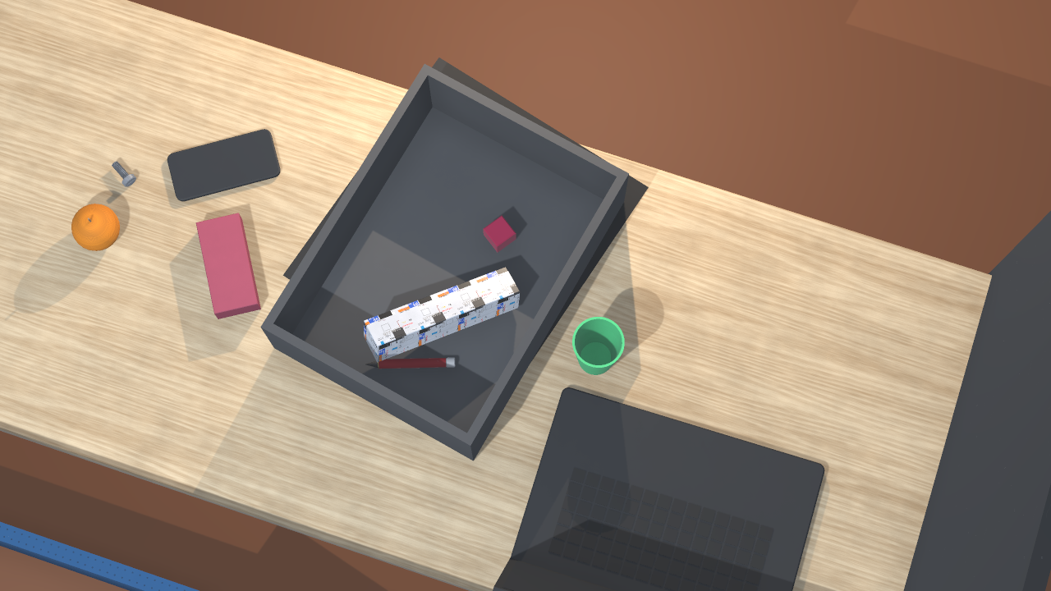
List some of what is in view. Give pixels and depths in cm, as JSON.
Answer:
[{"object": "box", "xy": [441, 313], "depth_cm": 222.1}, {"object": "phone", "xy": [223, 165], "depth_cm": 233.5}]

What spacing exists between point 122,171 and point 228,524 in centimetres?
73.9

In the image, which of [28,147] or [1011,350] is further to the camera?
[28,147]

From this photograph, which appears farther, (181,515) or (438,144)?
(181,515)

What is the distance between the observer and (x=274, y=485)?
223.7cm

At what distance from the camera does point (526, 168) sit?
92.07 inches

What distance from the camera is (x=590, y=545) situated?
7.235 ft

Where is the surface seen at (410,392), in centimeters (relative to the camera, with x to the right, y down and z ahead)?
(-14.9, 12.6, 226.4)

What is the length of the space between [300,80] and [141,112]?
217mm

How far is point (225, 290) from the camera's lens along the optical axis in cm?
226.9

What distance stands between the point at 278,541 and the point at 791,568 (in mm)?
967

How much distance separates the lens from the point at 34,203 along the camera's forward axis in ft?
7.65

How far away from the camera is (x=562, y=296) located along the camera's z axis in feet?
7.29

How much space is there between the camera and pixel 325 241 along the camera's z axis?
2198 millimetres

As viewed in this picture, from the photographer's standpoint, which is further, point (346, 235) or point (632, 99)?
point (632, 99)

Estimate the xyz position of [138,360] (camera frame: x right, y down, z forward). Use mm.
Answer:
(-503, 85, 2278)

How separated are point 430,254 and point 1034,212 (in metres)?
1.19

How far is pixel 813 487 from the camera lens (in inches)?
87.55
